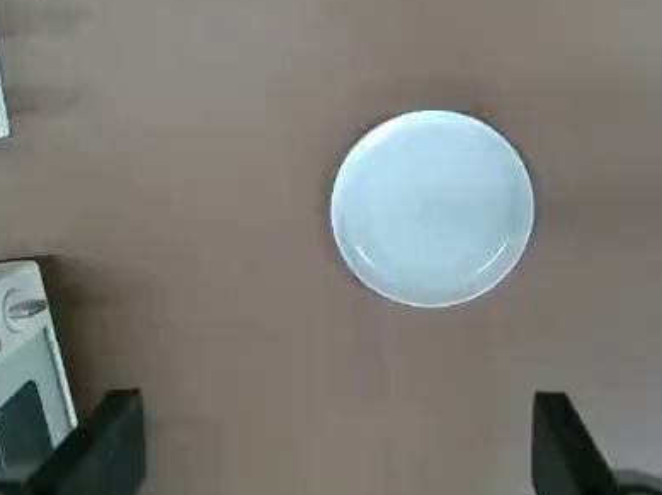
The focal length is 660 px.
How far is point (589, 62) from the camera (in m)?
0.597
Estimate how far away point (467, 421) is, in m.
0.668
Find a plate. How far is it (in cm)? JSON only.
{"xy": [433, 191], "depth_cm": 61.7}
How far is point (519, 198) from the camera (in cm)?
61.2
